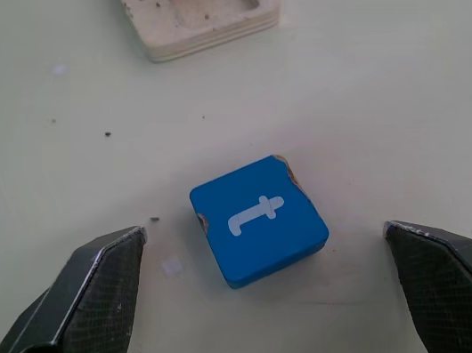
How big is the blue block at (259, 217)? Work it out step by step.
Physical span ≈ 3.1 cm
Endpoints: (208, 242), (306, 196)
Span in pixels = √((306 - 208)² + (242 - 196)²) = 108 px
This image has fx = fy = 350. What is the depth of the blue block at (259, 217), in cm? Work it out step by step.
Depth = focal length · physical span / span in pixels = 350 · 3.1 / 108 = 10.0 cm
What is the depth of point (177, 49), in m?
0.14
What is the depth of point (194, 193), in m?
0.10
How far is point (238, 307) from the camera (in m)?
0.10
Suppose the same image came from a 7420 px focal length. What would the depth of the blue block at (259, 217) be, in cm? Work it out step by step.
Depth = focal length · physical span / span in pixels = 7420 · 3.1 / 108 = 213.0 cm
